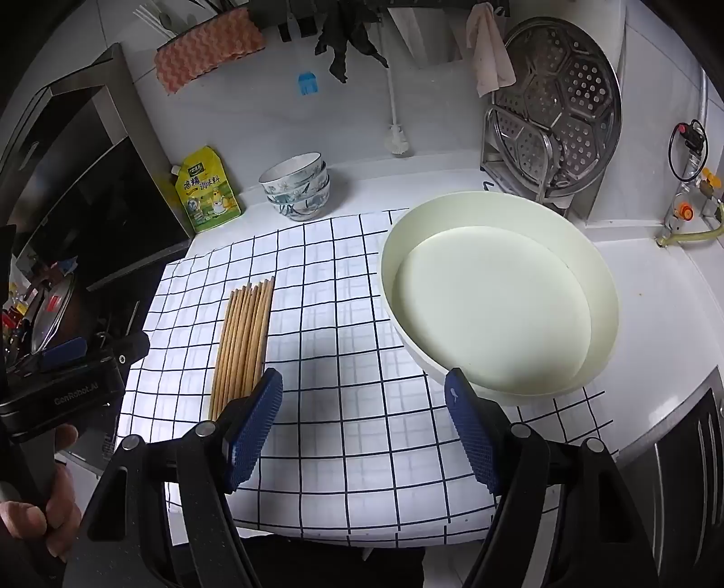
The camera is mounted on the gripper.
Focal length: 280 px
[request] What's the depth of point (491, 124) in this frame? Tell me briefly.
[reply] From where the picture was taken, point (491, 124) is about 0.423 m away.
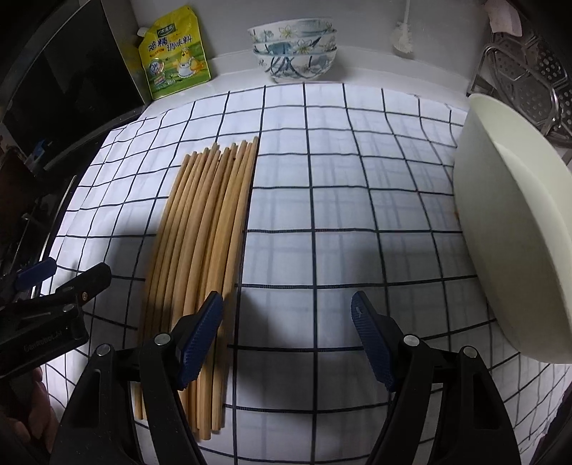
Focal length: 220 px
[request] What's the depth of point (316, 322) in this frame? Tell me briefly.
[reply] From where the picture was taken, point (316, 322) is about 0.125 m away.
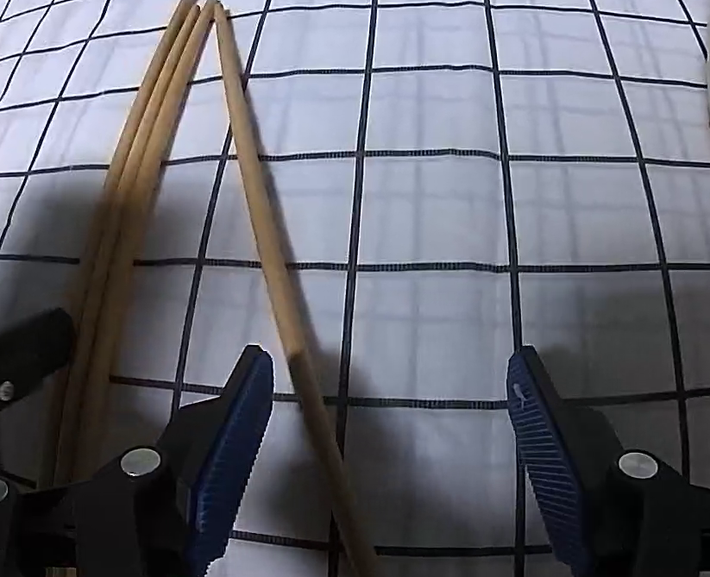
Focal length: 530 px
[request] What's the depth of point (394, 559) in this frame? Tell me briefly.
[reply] From where the picture was taken, point (394, 559) is about 0.123 m away.
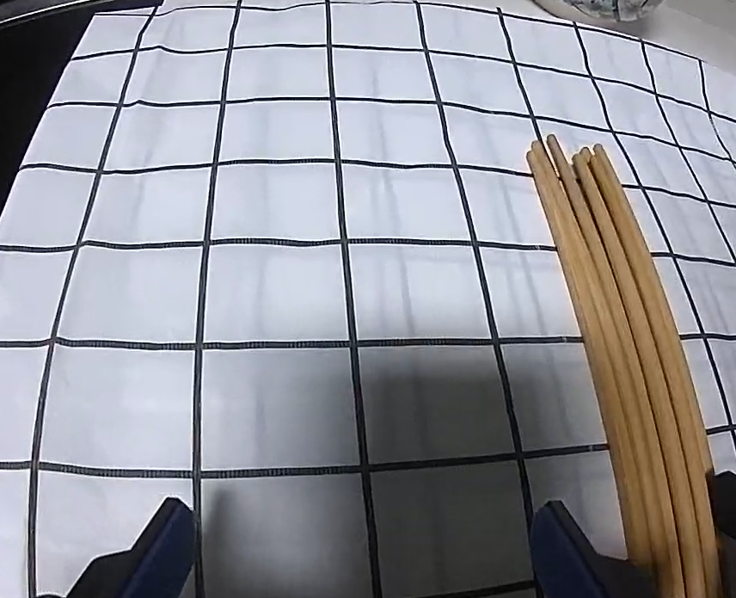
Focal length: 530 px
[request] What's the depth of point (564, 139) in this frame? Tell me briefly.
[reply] From where the picture was taken, point (564, 139) is about 0.233 m away.
